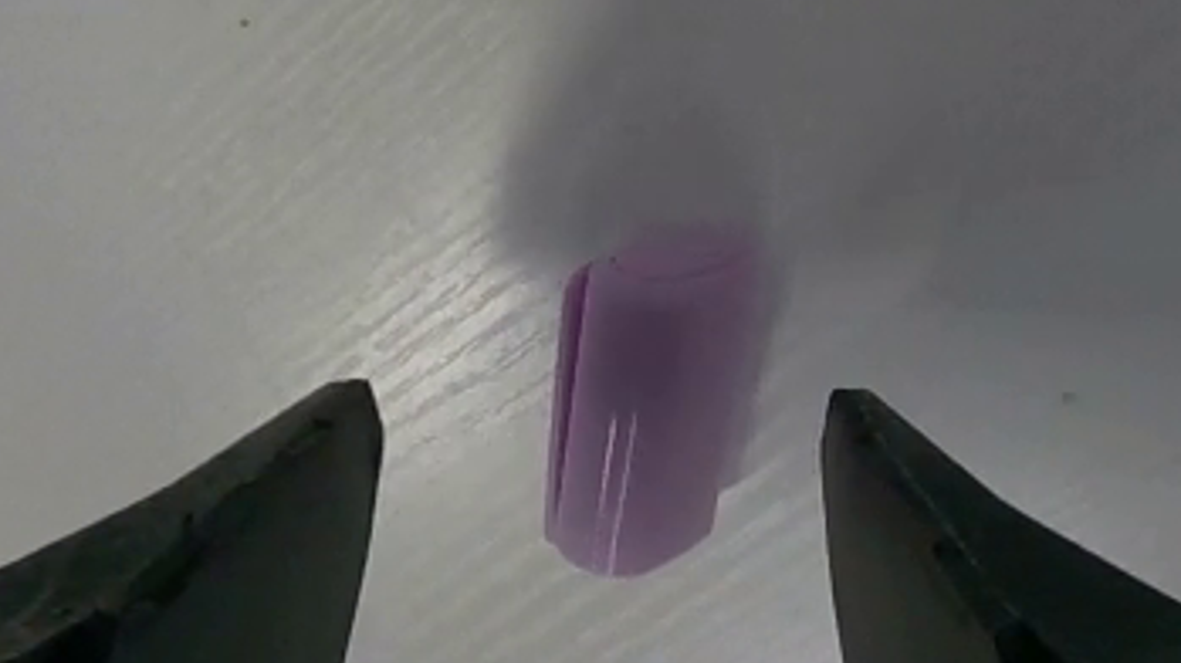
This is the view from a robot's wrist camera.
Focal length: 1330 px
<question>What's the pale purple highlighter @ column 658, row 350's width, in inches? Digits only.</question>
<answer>1.0</answer>
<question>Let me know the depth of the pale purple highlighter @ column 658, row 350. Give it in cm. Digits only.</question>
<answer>16.8</answer>
